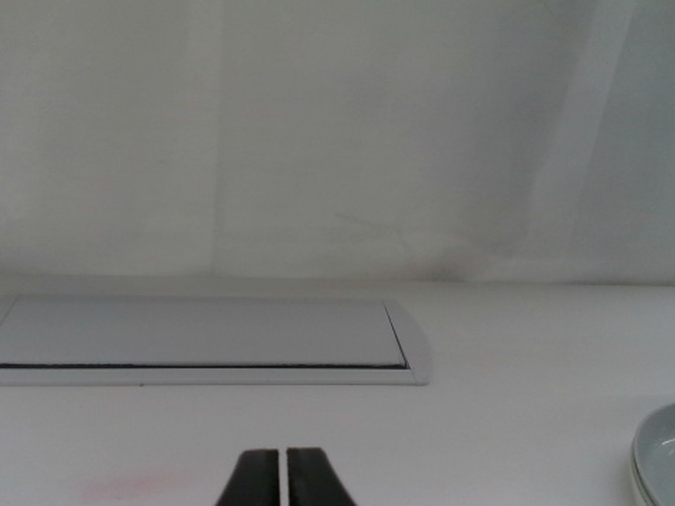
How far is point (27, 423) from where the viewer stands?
381 mm

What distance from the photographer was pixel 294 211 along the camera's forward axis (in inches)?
22.04

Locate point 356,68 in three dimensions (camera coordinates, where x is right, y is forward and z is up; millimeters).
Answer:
(15, 503, 146)

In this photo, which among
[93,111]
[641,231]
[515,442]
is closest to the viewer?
[515,442]

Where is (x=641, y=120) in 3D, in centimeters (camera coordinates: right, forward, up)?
(26.0, 56.0, 11.4)

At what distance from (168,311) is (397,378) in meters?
0.196

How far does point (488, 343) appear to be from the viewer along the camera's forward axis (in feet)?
1.687

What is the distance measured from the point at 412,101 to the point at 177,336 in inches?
10.47

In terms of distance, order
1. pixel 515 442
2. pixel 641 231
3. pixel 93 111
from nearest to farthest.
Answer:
pixel 515 442 < pixel 93 111 < pixel 641 231

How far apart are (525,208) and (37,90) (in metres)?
0.423

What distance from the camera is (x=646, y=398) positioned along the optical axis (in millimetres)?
460

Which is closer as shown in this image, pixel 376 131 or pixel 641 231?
pixel 376 131

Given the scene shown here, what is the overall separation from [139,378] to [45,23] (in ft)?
0.878

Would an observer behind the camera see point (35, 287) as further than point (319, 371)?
Yes

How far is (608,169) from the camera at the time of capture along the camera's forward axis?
579mm

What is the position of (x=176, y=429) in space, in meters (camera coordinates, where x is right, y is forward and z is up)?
(-0.099, 0.387, -0.108)

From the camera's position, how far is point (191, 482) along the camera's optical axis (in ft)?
1.154

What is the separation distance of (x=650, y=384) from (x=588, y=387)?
0.162 ft

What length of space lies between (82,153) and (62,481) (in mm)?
272

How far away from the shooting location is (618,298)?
601 mm

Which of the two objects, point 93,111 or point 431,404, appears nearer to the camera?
point 431,404

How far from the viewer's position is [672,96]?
21.76 inches

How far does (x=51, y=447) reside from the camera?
365 mm
